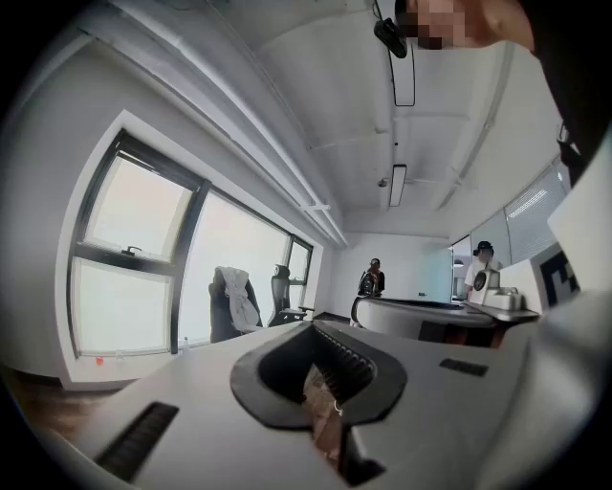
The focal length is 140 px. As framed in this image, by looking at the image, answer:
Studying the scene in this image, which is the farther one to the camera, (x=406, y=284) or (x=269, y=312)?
(x=406, y=284)

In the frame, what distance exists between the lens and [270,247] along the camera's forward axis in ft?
7.035

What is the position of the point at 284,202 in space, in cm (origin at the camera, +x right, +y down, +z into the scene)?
(-32.1, -60.2, 185.0)

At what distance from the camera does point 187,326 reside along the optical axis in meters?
1.056

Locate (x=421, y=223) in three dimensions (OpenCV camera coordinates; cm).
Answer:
(293.7, -63.4, 318.3)

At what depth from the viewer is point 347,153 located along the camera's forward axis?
2195 millimetres

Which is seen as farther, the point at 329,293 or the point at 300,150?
the point at 329,293

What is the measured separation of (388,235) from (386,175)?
1.606m

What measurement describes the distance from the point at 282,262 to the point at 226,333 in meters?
1.591

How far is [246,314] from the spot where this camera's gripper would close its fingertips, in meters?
1.222

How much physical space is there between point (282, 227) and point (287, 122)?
1.516 meters

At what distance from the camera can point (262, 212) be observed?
181.2cm

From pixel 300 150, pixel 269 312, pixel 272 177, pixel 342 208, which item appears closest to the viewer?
pixel 272 177

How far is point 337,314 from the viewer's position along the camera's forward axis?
11.020ft

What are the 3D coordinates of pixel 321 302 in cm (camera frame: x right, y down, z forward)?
(31.0, 131.1, 328.3)

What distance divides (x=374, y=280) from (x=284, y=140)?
7.138 feet

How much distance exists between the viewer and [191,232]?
108.8 centimetres

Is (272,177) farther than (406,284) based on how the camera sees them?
No

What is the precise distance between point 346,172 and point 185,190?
2687 mm

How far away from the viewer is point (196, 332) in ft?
3.685

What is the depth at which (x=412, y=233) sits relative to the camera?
3.221 m

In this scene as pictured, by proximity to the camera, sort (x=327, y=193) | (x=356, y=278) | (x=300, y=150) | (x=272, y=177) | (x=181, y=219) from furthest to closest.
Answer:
1. (x=356, y=278)
2. (x=327, y=193)
3. (x=300, y=150)
4. (x=272, y=177)
5. (x=181, y=219)

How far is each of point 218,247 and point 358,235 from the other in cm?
332.7

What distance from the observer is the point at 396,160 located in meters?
2.209

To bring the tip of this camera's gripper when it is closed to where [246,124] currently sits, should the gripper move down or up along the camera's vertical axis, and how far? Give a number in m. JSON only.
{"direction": "up", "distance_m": 0.944}

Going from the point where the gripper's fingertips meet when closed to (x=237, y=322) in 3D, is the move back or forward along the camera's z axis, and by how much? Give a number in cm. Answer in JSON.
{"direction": "forward", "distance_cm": 85.5}

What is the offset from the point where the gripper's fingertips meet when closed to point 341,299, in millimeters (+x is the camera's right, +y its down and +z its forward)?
(823, 1236, 3339)
